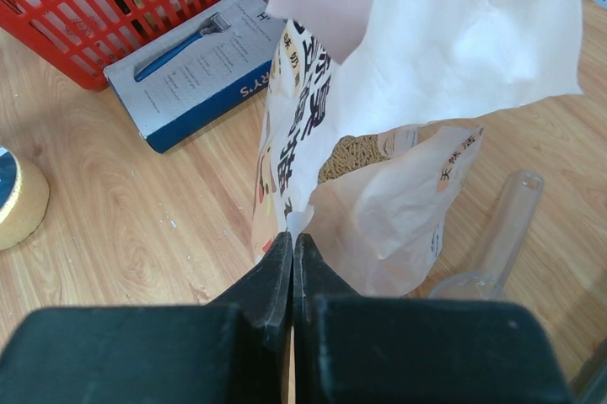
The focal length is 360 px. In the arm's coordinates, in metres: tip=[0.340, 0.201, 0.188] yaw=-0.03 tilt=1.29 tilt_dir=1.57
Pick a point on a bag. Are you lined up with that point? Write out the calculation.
Bag: at (410, 93)
Where the gripper would land if it went straight down: (306, 302)
Gap right in the image ~ 0.045 m
Gap up in the image ~ 0.024 m
Image right, in the arm's axes = (cos(yaw), sin(yaw)) = (cos(-0.03), sin(-0.03)) = (1.000, -0.030)
Image up, in the arm's axes = (-sin(yaw), cos(yaw)) = (0.030, 1.000)
Move = gap right * image right + gap up * image up = 0.045 * (1.000, -0.030) + 0.024 * (0.030, 1.000) = (0.046, 0.023) m
Goal = tip + move = (0.340, 0.201) + (0.046, 0.023) = (0.386, 0.224) m
Distance to move = sqrt(0.046**2 + 0.023**2) = 0.051 m
Lined up (within 0.02 m)? 0.051 >= 0.02, so no
